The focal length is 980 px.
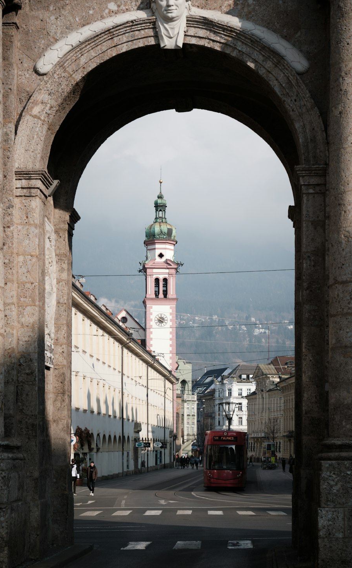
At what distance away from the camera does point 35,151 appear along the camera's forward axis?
1433cm

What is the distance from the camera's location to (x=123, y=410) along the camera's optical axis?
7244 centimetres

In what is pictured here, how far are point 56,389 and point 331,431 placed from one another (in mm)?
5230

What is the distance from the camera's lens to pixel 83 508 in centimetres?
3147

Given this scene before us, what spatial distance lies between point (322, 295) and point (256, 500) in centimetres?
2517

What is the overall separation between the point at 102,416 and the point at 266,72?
4839 cm

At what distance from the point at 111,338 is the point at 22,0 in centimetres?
5198

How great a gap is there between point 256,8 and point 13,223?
4828mm

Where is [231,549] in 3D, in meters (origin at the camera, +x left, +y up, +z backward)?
(-0.94, -4.50, -16.55)

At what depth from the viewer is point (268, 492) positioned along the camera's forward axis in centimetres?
4637

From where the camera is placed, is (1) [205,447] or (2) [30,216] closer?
(2) [30,216]

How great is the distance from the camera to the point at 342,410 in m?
12.4

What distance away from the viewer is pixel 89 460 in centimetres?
5557

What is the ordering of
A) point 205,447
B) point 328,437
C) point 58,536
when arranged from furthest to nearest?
point 205,447 > point 58,536 > point 328,437

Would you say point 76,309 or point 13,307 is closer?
point 13,307

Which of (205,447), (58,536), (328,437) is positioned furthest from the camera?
(205,447)

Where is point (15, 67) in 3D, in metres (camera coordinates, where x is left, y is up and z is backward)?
(2.39, 3.22, -14.47)

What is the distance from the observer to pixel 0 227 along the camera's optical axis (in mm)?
13155

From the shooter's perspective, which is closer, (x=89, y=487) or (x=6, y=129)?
(x=6, y=129)

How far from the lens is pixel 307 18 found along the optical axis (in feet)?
47.2

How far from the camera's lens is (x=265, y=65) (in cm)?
1438

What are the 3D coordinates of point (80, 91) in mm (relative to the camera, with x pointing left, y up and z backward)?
(1465, 2954, -14913)

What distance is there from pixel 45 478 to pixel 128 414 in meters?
62.3
